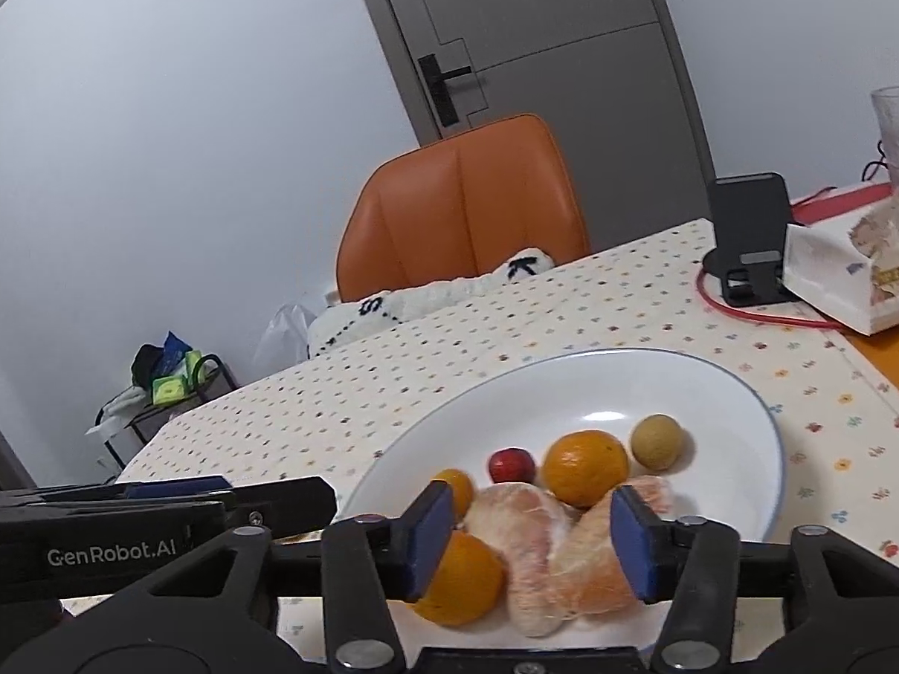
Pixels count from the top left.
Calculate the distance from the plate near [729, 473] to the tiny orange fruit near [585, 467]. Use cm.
About 6.4 cm.
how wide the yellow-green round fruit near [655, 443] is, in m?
About 0.026 m.
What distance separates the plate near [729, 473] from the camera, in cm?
About 22.7 cm.
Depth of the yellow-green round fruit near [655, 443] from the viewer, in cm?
About 25.4 cm.
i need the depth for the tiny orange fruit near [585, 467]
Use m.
About 0.239 m.
